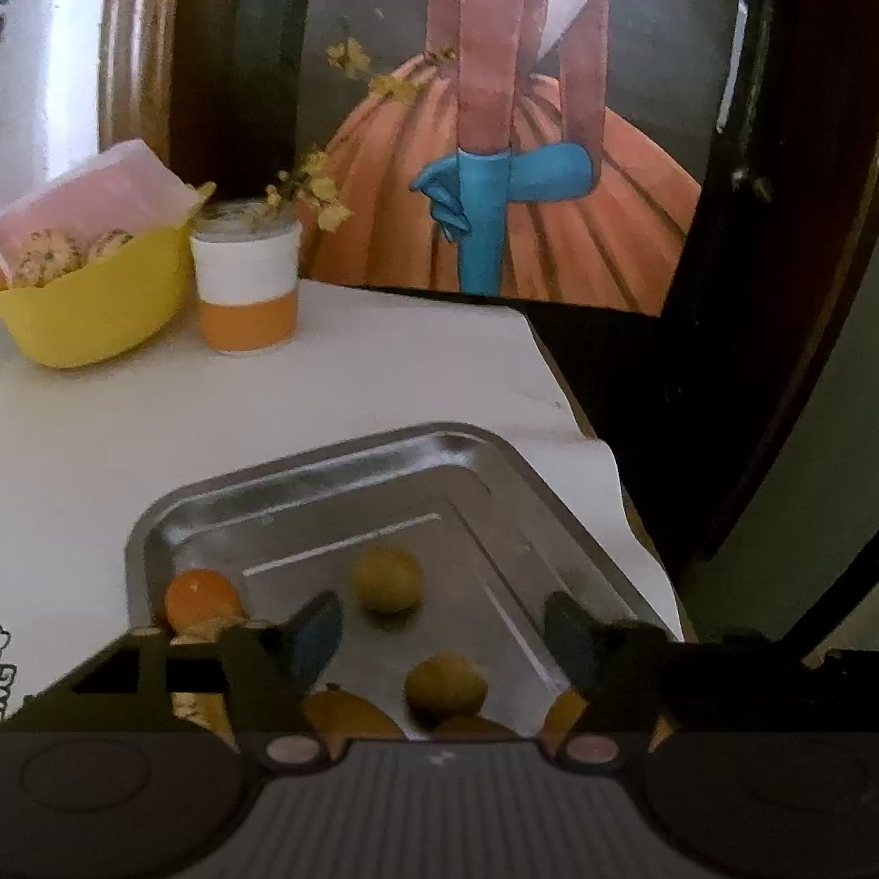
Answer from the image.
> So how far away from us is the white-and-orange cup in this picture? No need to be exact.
approximately 305 mm
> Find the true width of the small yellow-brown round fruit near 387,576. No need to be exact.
approximately 29 mm
